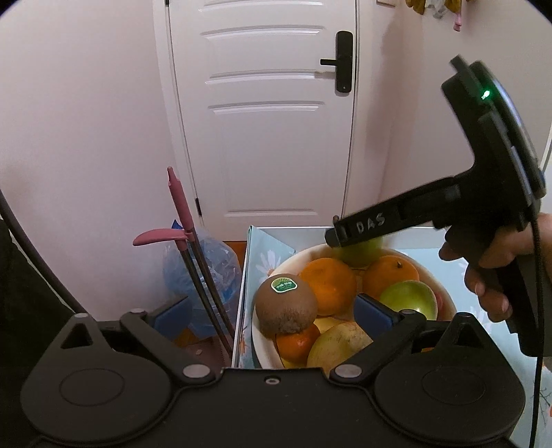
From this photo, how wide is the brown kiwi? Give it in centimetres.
about 4.9 cm

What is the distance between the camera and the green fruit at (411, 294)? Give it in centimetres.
about 17.9 cm

